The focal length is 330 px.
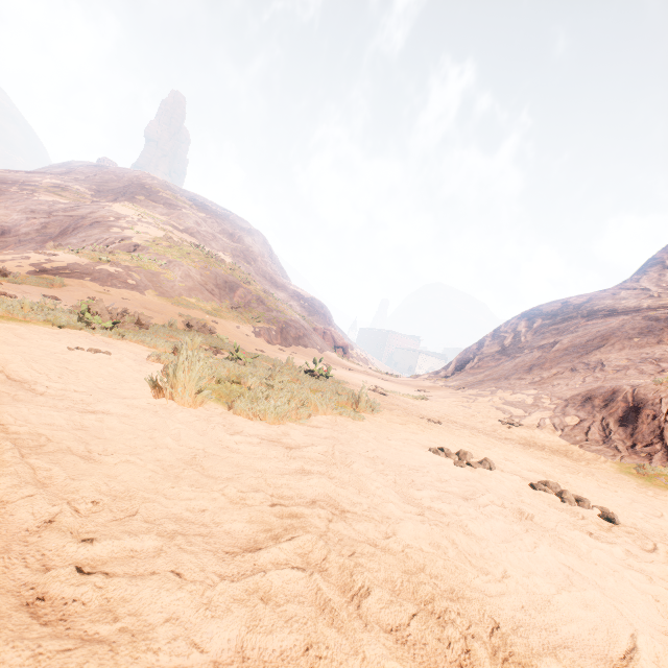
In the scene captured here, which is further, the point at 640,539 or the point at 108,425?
the point at 640,539

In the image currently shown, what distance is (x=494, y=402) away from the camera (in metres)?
11.1

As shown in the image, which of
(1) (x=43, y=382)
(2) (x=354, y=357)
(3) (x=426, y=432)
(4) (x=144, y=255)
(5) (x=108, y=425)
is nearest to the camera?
(5) (x=108, y=425)

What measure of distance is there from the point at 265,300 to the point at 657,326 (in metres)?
25.7

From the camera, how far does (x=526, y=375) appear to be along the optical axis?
1617 cm

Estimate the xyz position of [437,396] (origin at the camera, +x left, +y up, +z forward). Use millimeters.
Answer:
(-4356, -2605, 14008)

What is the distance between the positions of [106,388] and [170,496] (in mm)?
1842

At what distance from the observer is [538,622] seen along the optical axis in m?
1.32

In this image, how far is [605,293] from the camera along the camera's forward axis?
28.2m

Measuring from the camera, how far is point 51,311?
6285 mm

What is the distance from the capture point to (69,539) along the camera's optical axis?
103 centimetres

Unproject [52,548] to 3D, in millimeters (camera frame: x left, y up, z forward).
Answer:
(845, -644, 1003)

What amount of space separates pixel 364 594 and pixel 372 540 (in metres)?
0.41

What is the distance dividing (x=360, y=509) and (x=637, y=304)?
27879 mm

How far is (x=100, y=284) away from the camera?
1627 centimetres

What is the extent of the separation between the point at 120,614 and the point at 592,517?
3679 mm

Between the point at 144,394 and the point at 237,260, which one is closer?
the point at 144,394

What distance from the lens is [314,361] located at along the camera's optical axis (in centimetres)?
899

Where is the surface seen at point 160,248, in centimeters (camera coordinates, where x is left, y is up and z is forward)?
(1273, 623, 2447)

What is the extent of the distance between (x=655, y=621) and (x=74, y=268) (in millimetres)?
20814

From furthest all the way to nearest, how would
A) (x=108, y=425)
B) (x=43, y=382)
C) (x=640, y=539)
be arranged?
(x=640, y=539)
(x=43, y=382)
(x=108, y=425)

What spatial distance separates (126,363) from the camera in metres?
4.01

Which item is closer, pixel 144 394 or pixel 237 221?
pixel 144 394
